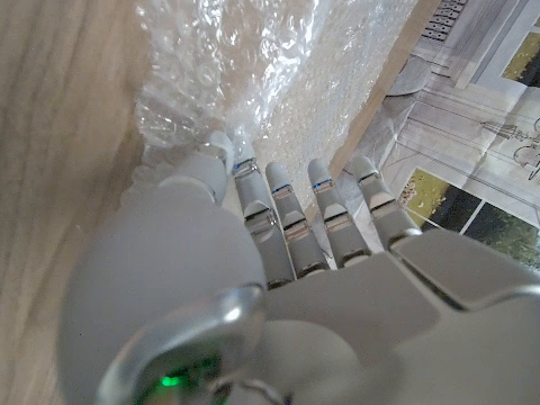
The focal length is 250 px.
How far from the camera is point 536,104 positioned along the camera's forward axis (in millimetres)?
392

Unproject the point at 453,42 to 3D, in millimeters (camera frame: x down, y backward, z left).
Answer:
(-290, -476, -364)

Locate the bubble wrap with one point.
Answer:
(258,78)

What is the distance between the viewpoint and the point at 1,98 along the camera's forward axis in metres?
0.092

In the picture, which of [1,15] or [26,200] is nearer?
[1,15]

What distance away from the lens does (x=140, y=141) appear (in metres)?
0.135

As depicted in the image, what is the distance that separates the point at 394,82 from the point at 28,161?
1.984ft

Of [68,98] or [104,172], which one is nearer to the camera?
[68,98]

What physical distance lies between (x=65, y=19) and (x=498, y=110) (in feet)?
1.920

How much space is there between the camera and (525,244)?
38.8 cm

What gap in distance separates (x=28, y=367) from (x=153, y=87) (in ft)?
0.562

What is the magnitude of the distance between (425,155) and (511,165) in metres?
0.131

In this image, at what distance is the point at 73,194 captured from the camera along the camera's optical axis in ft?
0.416

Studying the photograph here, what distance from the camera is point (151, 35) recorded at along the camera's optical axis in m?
0.117

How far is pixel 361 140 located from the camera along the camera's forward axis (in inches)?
22.29

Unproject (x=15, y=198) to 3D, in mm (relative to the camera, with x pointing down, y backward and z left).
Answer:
(-1, -110, 103)

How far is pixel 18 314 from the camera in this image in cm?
13.6

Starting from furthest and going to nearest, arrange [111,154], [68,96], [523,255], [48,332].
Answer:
[523,255]
[48,332]
[111,154]
[68,96]
